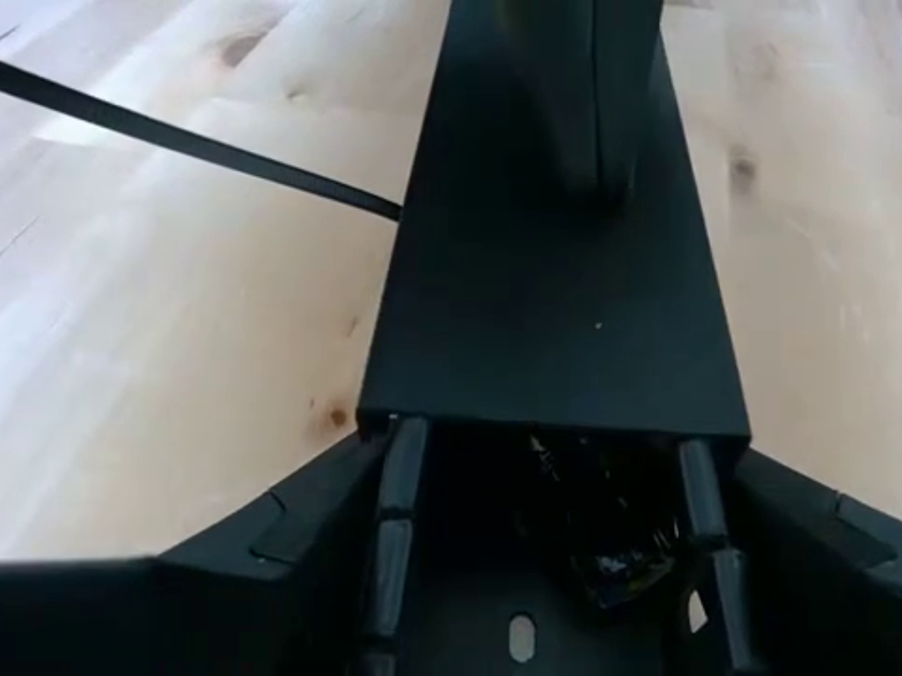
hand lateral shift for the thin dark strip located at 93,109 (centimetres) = 14.0 to the left
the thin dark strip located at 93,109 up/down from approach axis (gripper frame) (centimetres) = 6.0 up
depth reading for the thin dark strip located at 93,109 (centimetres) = 20.0
